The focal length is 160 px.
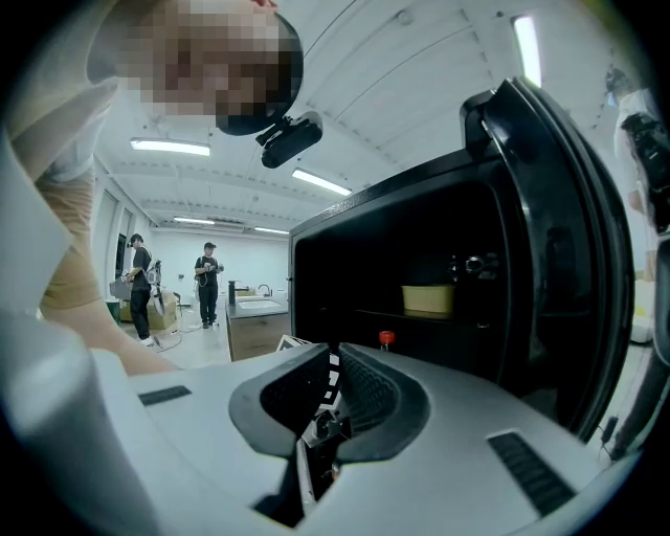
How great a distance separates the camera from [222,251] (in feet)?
14.067

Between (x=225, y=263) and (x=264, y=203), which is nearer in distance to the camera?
(x=264, y=203)

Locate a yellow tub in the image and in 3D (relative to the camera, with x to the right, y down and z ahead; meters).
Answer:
(426, 300), at (0.154, 0.062, 0.248)

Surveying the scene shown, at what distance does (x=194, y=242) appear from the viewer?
3884mm

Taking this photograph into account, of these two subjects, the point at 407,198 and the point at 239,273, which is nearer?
the point at 407,198

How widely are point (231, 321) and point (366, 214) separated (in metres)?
0.852

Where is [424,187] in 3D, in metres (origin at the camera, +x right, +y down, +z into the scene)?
(0.083, -0.074, 0.131)

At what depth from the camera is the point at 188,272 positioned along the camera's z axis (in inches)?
149.39

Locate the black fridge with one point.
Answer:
[347,262]

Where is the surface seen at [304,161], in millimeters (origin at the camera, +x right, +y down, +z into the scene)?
(-540, -1703, 2310)

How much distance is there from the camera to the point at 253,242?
4.746m

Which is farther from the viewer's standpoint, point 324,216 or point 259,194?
point 259,194

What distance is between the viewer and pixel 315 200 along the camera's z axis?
11.648 ft

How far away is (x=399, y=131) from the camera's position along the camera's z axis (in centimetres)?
167.1

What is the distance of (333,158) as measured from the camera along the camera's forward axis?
226.7cm

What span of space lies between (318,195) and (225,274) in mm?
3678

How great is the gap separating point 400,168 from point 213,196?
4067mm

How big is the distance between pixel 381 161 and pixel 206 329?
13.347 ft

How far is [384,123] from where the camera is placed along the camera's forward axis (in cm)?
155.7
